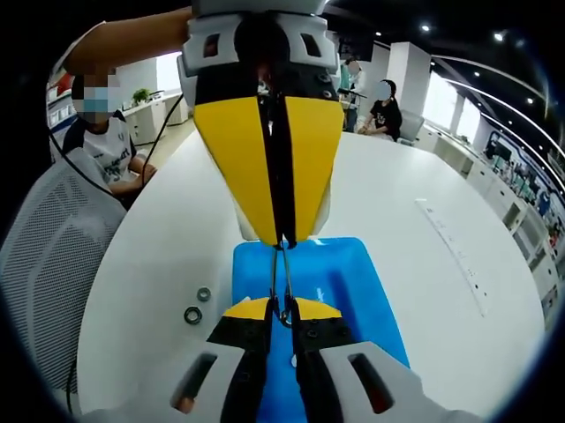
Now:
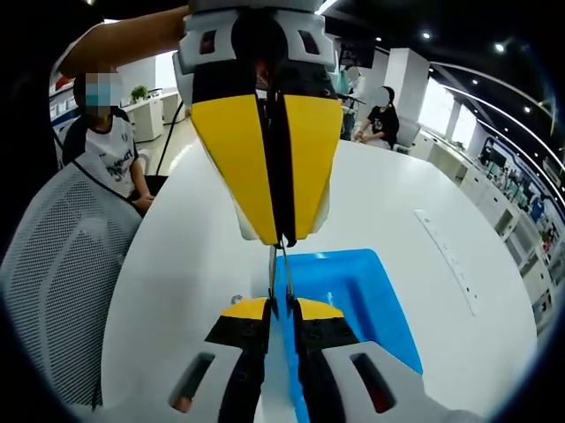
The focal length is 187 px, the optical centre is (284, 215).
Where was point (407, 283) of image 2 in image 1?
[407, 277]
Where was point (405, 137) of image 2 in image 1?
[409, 131]
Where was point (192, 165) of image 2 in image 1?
[185, 160]
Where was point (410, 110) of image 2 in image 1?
[412, 104]
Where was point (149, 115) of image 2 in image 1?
[151, 118]
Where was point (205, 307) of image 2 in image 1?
[180, 298]
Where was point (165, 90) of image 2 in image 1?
[167, 92]
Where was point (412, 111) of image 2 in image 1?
[415, 104]
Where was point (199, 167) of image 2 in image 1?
[191, 162]
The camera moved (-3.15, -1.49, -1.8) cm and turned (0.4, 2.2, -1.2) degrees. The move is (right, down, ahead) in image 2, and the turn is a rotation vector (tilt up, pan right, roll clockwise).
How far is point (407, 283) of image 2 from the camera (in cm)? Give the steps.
Same point in image 1: (407, 277)
Lens distortion: too large to triangulate
Depth by eye ≈ 22.6 cm
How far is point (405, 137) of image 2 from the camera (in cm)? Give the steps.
Same point in image 1: (409, 131)
Lens distortion: too large to triangulate
Depth by eye ≈ 174.6 cm
